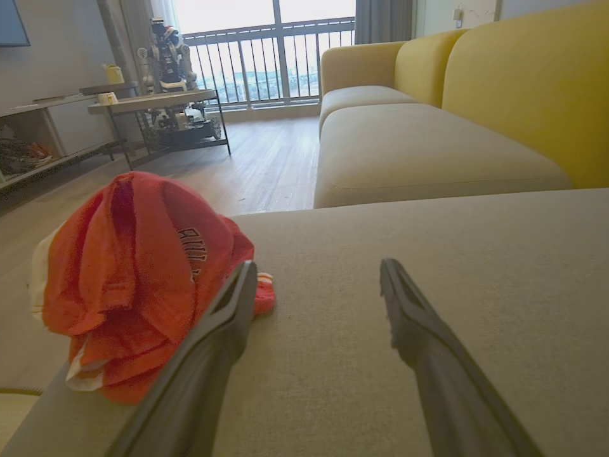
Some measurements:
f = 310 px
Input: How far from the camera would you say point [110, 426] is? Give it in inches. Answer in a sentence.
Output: The z-distance from the camera to point [110, 426] is 8.9 in.
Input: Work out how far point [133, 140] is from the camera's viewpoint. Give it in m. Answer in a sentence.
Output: Looking through the camera, point [133, 140] is about 2.677 m away.
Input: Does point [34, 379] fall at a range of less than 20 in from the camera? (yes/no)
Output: no
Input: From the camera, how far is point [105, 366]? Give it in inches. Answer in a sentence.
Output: The depth of point [105, 366] is 9.0 in.
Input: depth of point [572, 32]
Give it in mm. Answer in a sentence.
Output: Point [572, 32] has a depth from the camera of 651 mm.
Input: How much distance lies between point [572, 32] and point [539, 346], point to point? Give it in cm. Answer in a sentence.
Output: From point [572, 32] to point [539, 346] it is 81.3 cm.
